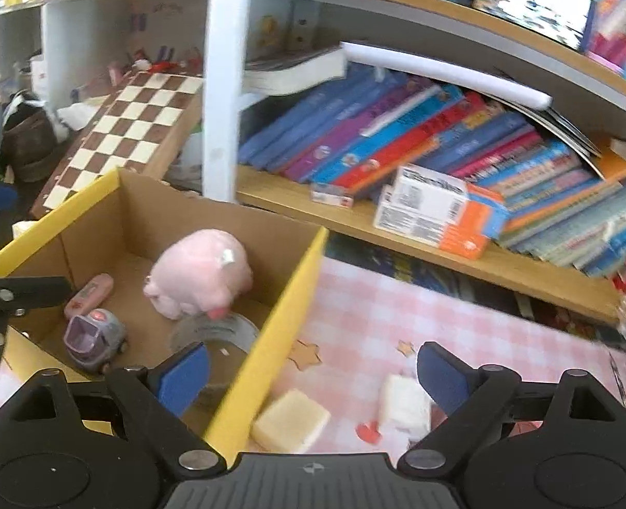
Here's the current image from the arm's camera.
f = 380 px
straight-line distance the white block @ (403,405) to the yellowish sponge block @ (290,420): 10.0 centimeters
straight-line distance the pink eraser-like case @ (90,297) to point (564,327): 68.6 centimeters
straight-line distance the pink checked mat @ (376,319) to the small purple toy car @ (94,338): 29.1 centimeters
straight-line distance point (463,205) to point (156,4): 71.4 centimeters
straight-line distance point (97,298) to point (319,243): 23.9 centimeters
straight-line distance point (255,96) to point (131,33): 47.9 centimeters
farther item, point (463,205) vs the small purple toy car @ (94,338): point (463,205)
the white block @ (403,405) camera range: 30.8 centimeters
